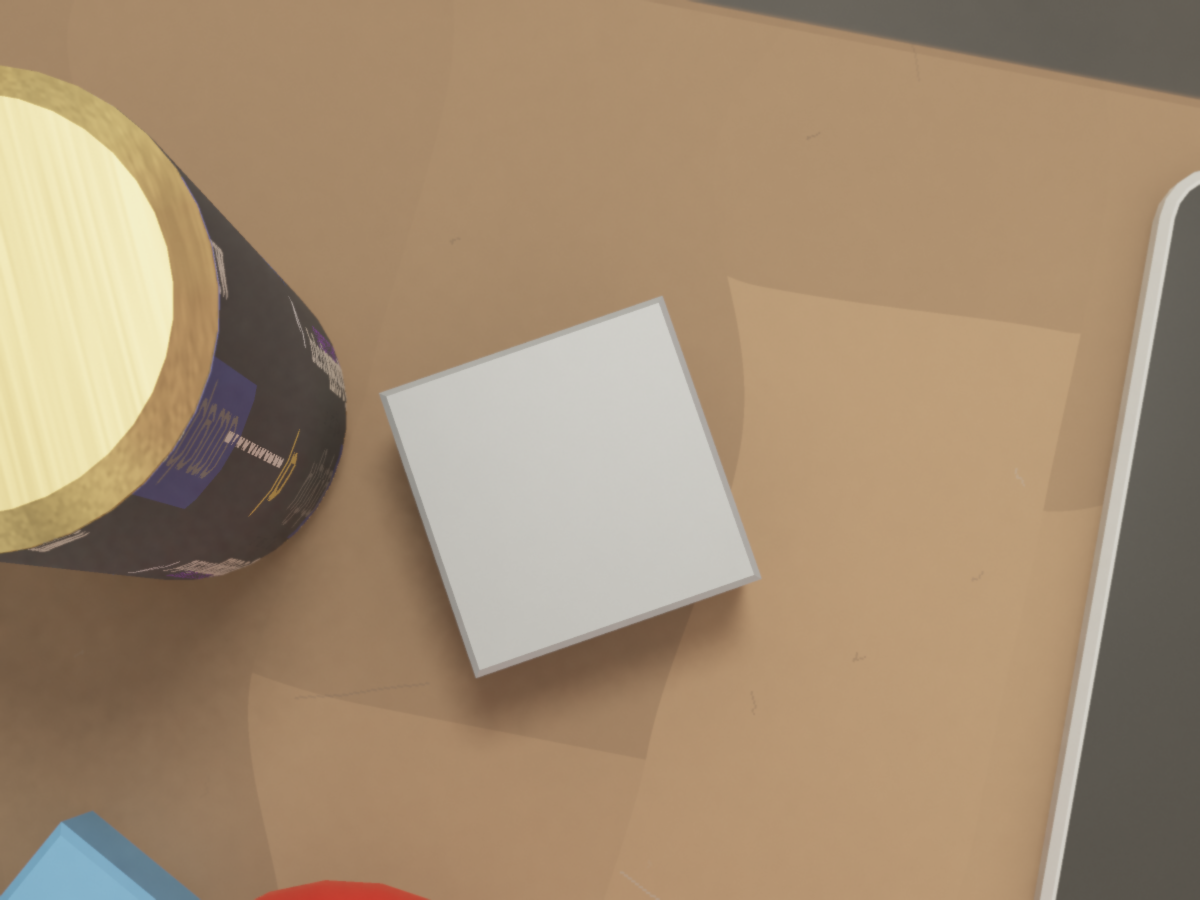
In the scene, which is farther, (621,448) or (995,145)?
(995,145)

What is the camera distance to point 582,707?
376mm

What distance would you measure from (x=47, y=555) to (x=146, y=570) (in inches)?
2.44

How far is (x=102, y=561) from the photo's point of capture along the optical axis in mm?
290

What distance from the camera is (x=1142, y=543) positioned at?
37.0 centimetres

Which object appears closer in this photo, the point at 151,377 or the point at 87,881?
the point at 151,377

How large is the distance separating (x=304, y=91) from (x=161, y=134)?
24 mm

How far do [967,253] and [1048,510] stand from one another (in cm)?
4.4

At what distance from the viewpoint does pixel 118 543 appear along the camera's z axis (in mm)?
274

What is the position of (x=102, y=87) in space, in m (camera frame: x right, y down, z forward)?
(-0.082, -0.059, 0.384)

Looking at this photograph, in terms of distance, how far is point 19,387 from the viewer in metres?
0.246

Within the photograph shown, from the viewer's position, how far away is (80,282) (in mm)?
246

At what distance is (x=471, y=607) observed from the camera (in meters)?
0.334

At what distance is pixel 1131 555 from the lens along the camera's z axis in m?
0.370

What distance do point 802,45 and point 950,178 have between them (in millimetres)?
33

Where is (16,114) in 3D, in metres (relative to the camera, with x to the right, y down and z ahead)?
(-0.062, -0.036, 0.248)

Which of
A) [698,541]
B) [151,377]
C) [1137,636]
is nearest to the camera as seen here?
[151,377]
